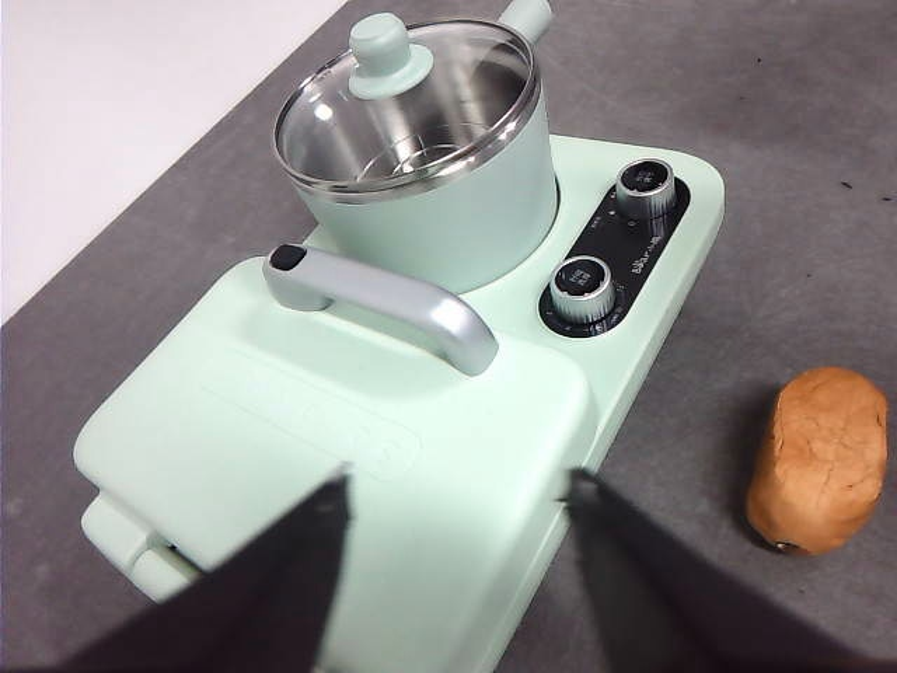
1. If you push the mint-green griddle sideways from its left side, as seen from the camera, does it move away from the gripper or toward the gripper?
toward the gripper
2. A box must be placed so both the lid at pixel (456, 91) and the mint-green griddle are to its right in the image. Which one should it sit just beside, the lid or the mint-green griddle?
the mint-green griddle
